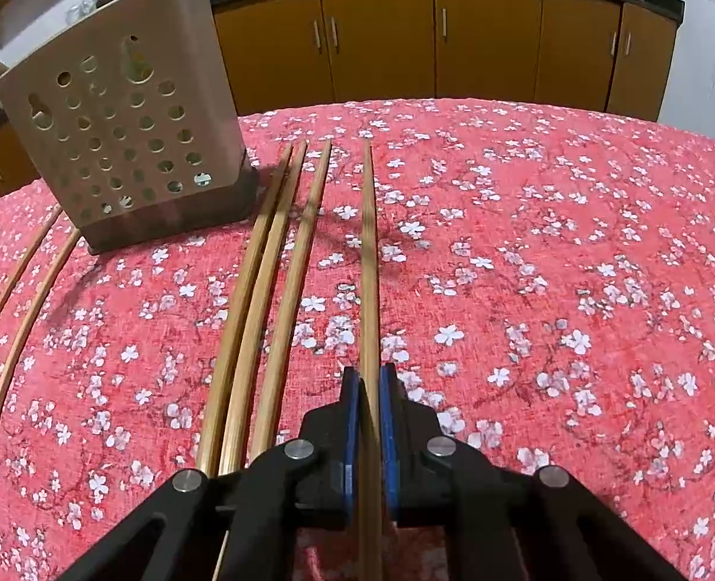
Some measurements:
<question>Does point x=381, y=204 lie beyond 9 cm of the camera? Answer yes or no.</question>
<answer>yes</answer>
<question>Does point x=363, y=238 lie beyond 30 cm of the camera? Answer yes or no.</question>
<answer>no</answer>
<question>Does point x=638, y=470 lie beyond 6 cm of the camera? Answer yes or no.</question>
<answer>yes</answer>
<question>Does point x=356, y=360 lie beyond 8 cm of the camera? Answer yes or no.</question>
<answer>yes</answer>
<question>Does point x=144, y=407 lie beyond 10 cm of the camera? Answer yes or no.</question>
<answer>yes</answer>
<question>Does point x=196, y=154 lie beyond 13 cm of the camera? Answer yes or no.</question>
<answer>yes</answer>
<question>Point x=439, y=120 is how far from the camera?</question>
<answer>~26.9 cm</answer>
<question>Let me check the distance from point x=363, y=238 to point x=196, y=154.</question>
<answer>~10.2 cm</answer>
